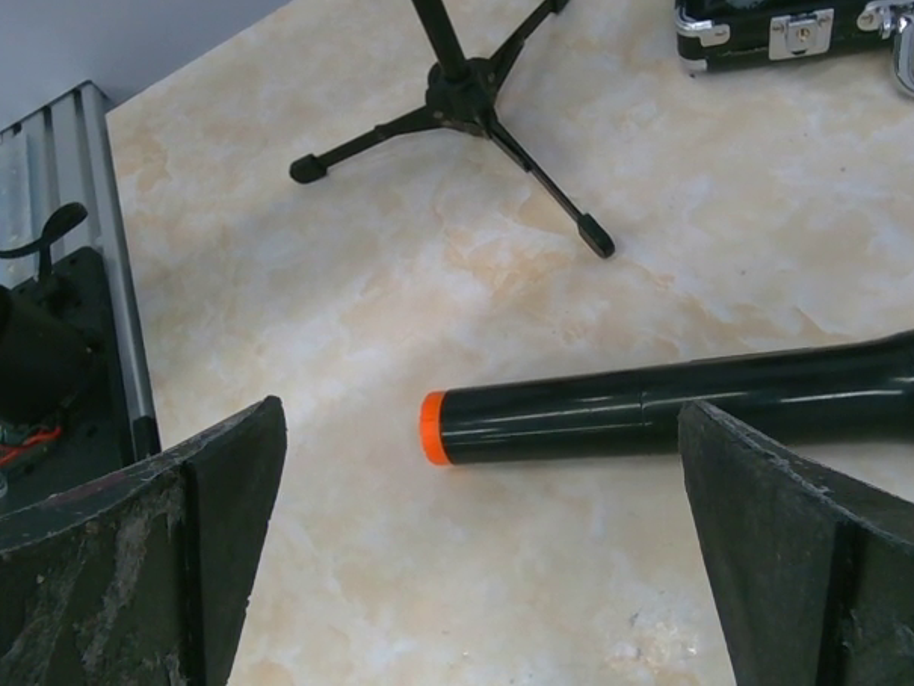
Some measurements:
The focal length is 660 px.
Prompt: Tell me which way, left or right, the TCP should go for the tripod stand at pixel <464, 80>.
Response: left

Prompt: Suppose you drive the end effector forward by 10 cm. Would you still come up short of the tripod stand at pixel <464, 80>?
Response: yes

